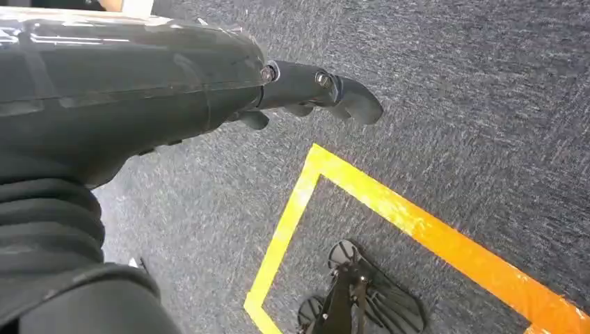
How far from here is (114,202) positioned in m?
1.382

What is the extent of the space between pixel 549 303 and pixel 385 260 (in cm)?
23.6

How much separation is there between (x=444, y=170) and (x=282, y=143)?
0.367 meters

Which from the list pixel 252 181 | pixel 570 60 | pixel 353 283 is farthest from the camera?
pixel 252 181

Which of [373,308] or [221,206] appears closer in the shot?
[373,308]

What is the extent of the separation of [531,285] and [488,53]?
1.138 feet

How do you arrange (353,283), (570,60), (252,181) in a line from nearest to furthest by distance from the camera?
(570,60)
(353,283)
(252,181)

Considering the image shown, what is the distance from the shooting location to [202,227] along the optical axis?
0.929 m

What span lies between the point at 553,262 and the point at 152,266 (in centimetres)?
120.1

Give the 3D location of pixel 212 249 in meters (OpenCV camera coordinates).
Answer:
(-0.264, 0.244, 0.898)

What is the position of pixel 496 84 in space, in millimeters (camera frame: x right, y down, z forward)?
(297, -127, 446)

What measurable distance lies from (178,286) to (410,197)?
2.844ft

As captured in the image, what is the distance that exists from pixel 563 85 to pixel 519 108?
54mm

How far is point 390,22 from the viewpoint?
0.554 meters

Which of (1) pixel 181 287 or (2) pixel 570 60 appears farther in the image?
(1) pixel 181 287

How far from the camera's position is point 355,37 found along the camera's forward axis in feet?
1.971

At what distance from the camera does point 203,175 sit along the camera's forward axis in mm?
926

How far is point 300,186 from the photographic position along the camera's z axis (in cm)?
67.9

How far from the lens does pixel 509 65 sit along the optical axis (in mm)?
437

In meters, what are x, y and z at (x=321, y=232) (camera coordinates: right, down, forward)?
(0.046, 0.137, 0.643)

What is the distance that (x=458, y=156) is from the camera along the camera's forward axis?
47.7 centimetres

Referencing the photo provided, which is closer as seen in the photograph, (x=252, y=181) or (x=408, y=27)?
(x=408, y=27)

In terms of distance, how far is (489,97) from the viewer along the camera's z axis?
452 mm
